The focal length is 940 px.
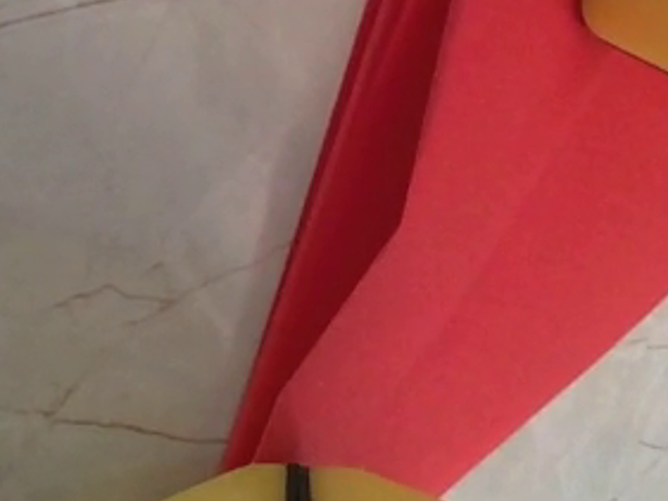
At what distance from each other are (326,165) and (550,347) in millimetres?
42

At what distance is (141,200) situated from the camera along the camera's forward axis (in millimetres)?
83

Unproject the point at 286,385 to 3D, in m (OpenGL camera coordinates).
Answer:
(-0.005, -0.013, -0.096)

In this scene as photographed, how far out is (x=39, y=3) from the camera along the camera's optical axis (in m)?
0.073

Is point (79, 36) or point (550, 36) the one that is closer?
point (79, 36)

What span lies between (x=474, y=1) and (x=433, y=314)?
34mm

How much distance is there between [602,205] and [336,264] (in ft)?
0.129

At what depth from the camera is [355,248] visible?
9.6 centimetres

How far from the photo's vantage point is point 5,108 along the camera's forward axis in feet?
0.242

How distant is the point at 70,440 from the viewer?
3.36 inches

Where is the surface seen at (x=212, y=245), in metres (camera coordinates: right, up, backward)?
(-0.011, 0.001, -0.088)

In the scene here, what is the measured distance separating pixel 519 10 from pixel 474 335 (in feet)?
0.121

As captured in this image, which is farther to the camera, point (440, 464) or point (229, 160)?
point (440, 464)

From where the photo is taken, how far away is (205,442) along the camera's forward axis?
9.4 cm

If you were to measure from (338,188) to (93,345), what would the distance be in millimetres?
28

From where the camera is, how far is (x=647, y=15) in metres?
0.094

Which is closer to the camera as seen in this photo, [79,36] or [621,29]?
[79,36]

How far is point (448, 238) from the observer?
103 millimetres

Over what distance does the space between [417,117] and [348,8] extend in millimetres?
14

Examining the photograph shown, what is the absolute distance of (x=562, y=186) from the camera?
111mm

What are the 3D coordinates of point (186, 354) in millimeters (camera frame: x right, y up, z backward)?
(-14, -10, -90)
